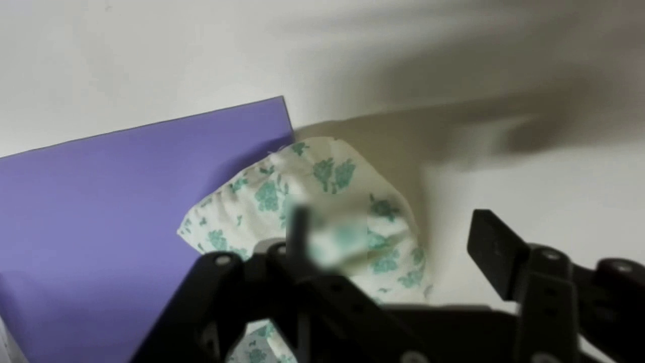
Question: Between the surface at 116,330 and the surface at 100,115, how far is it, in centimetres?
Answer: Approximately 16.5 cm.

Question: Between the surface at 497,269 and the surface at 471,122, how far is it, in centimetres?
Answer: Approximately 9.7 cm.

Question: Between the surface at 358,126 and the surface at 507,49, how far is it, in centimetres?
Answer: Approximately 8.7 cm.

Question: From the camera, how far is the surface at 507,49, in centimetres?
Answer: Somewhere near 19.3 cm.

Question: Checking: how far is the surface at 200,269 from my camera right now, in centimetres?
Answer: The surface at 200,269 sits about 10.8 cm away.

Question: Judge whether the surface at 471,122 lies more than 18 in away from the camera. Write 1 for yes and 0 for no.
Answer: 0

